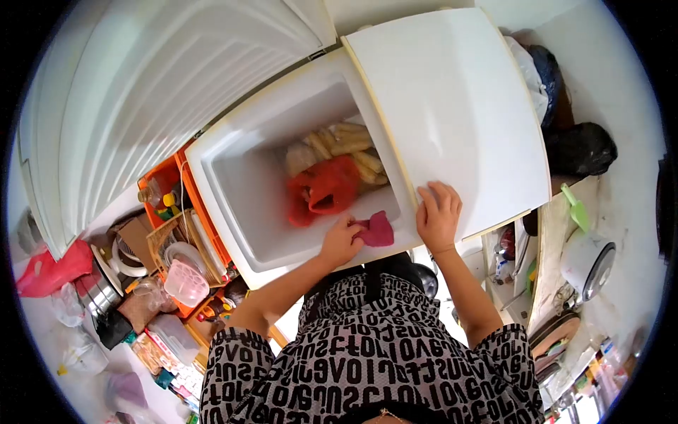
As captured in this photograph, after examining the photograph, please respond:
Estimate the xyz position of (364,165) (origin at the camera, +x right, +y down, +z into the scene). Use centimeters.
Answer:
(11.0, -20.1, 98.4)

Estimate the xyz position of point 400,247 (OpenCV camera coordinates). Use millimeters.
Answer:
(146, 93, 511)

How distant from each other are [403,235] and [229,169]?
0.584 m

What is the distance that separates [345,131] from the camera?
105.9 cm

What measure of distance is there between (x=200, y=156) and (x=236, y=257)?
34.6cm

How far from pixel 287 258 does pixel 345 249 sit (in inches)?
8.87

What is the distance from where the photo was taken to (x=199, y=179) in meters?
0.578

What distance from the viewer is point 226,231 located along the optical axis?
2.011 feet

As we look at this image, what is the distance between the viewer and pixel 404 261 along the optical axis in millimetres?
638

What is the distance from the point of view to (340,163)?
93.8 cm

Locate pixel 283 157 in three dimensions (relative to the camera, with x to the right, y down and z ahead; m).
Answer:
(-0.271, -0.246, 0.992)

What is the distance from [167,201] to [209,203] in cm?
15.8

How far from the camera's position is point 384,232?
51.8 centimetres

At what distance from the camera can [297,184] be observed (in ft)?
2.729

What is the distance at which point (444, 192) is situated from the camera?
38.3 cm

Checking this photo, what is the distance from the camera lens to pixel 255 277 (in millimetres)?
646
